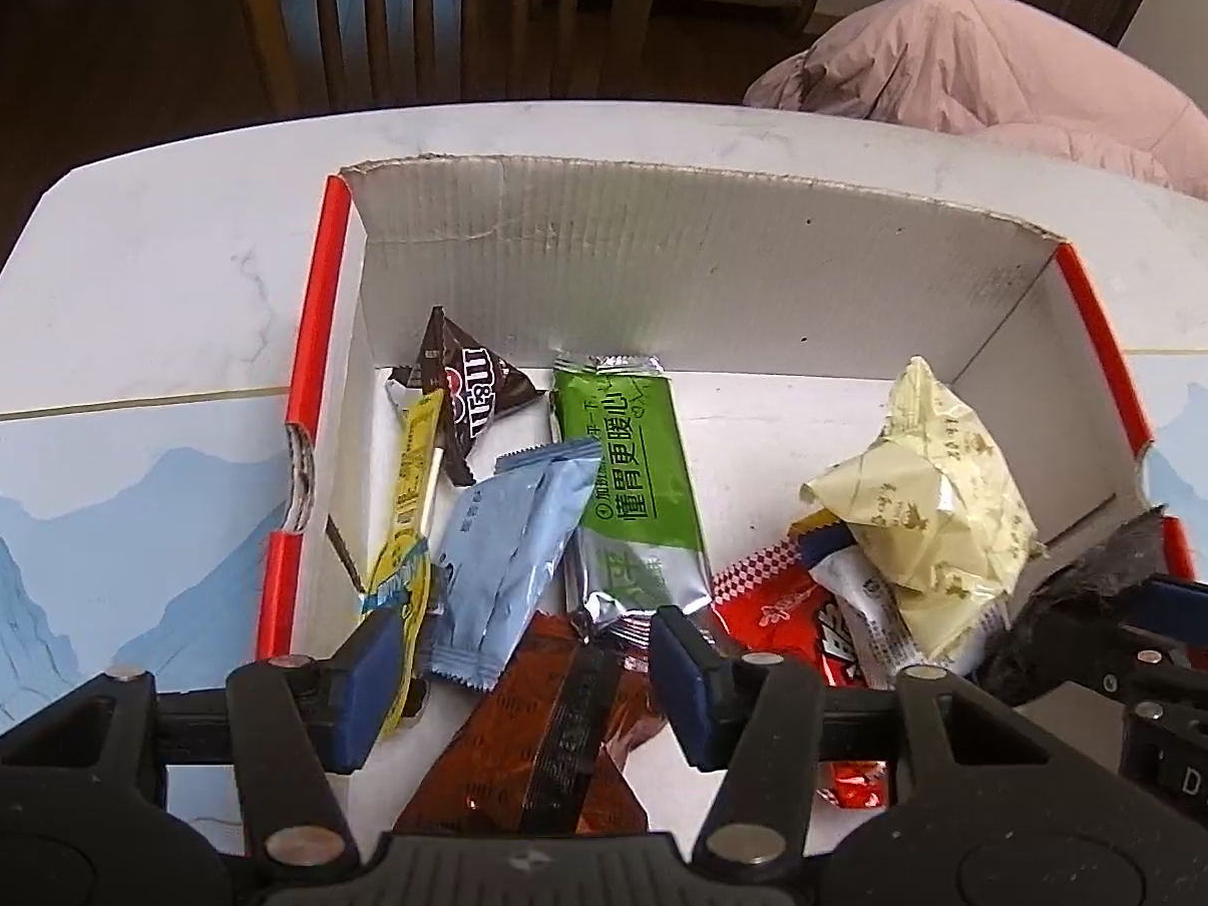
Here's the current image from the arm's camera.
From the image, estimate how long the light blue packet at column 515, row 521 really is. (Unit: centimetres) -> Approximately 8.4 cm.
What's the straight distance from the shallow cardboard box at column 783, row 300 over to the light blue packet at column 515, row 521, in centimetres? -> That's roughly 14.1 cm.
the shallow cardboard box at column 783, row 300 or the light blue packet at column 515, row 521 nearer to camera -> The light blue packet is the nearer one.
